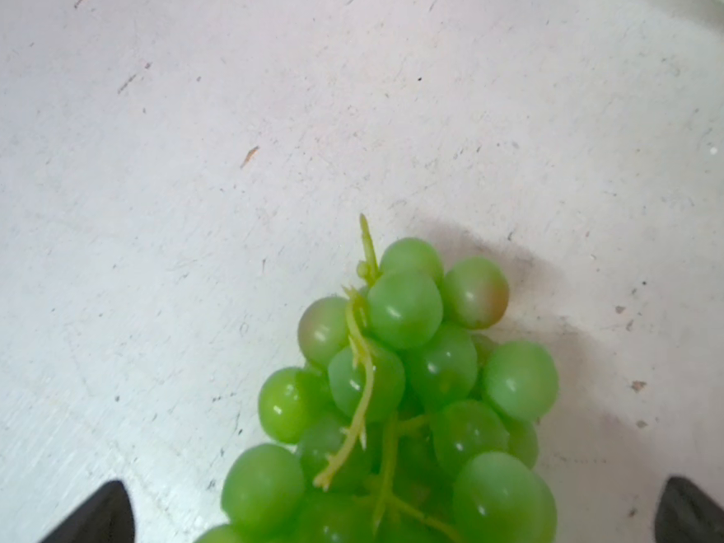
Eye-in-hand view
[INFO] range to the surface at <66, 153> (centimeters): 22.7
[INFO] the surface at <26, 21> camera range (centimeters): 25.2
[INFO] the surface at <518, 227> depth from viewpoint (centimeters): 17.6
[INFO] the surface at <604, 498> → the surface at <684, 246> length (centimeters): 7.2
[INFO] depth reading for the surface at <684, 246> (centimeters): 16.3
